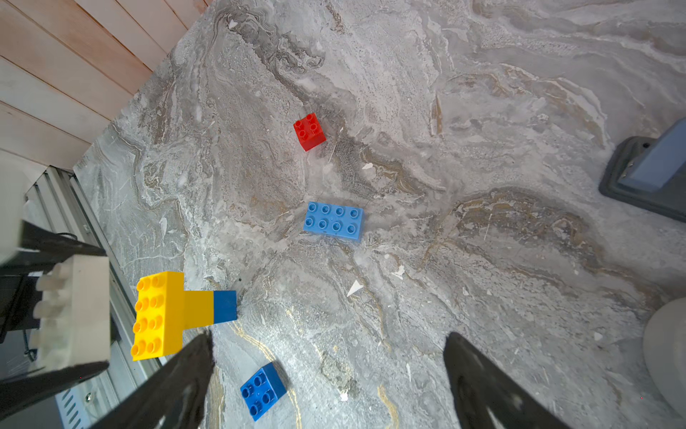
What's the distance from my viewpoint to point column 529, row 121, in millimetres? Just the number. -> 257
Of the two, point column 225, row 93 and point column 194, row 370, which is closest to the camera? -> point column 194, row 370
Please determine how far apart point column 225, row 93 and point column 529, row 121 are. [millimetres] Just the number. -> 430
What's the distance to point column 229, row 373 from the camera position, in millimetres? Just the number. -> 274
Checking: how far is point column 266, row 286 from my camera right now, in millimetres? Just the number. -> 290
At what distance from the camera does point column 145, row 83 appear, in millimetres? Just the number. -> 482
How far into the scene is point column 113, row 150, counting from the camera, in millimetres? Just the number. -> 452
Give the 3D distance separating point column 194, row 370 and point column 266, row 286. [millimetres] Just the number. -> 212
